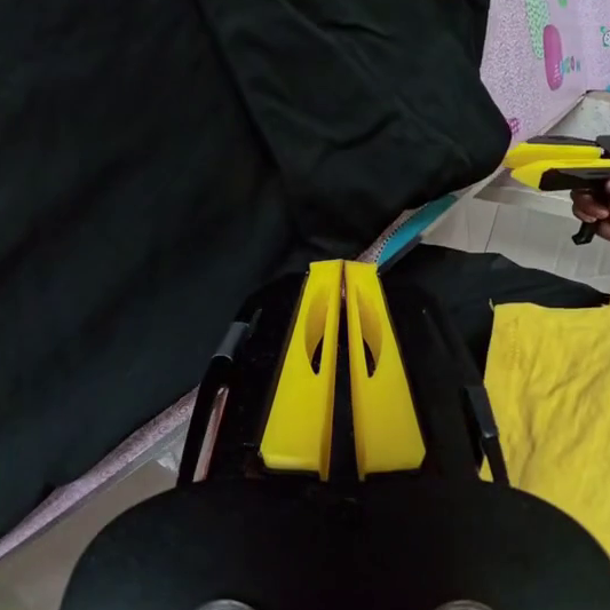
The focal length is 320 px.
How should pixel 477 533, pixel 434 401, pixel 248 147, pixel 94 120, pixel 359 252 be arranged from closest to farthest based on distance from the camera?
pixel 477 533 → pixel 434 401 → pixel 94 120 → pixel 248 147 → pixel 359 252

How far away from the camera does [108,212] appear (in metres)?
0.127

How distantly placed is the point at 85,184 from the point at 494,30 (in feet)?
1.305

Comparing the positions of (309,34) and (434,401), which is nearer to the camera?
(434,401)

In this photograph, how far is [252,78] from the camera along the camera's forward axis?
0.437 ft

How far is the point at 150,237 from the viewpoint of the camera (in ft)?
0.462

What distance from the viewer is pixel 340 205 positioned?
18.8 cm

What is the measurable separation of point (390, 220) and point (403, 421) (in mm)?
168

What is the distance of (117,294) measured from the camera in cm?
14.1

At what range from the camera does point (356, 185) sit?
18.8 cm

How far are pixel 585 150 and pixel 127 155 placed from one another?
1.140 feet

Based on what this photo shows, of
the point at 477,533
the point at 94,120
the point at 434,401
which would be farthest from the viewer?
the point at 94,120

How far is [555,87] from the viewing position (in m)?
0.350

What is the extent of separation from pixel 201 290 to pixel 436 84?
0.697 ft

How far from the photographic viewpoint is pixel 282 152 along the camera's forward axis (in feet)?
0.520

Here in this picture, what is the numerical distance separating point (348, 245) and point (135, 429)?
0.544ft

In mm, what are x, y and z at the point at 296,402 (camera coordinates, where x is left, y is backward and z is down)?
(2, -75, 23)

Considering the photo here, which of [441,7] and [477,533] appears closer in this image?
[477,533]

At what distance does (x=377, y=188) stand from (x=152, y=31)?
15.4cm

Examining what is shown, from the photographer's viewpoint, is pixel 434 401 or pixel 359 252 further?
pixel 359 252

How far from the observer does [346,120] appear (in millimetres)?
170

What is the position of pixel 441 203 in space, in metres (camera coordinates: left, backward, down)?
(-0.114, -0.247, -0.085)

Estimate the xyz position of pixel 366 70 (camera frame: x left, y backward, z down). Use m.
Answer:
(-0.033, -0.162, -0.142)
